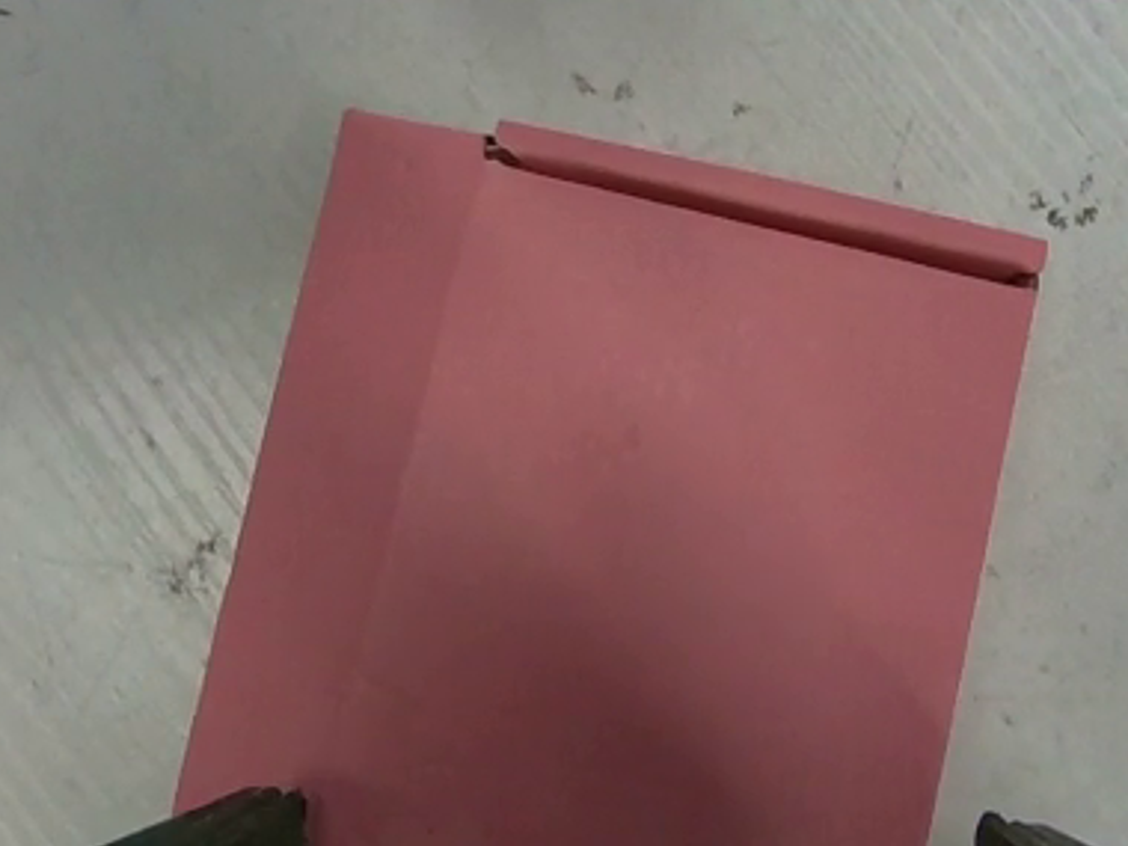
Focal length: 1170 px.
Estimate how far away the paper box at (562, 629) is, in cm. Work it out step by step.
Real size ≈ 9.6 cm
Endpoints: (236, 562), (951, 710)
Size in pixels = √((951 - 236)² + (710 - 562)²) = 730 px
Distance = focal length · real size / size in pixels = 1170 · 9.6 / 730 = 15.4 cm
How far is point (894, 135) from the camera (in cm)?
18.9
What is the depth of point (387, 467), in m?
0.155
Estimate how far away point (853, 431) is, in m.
0.156
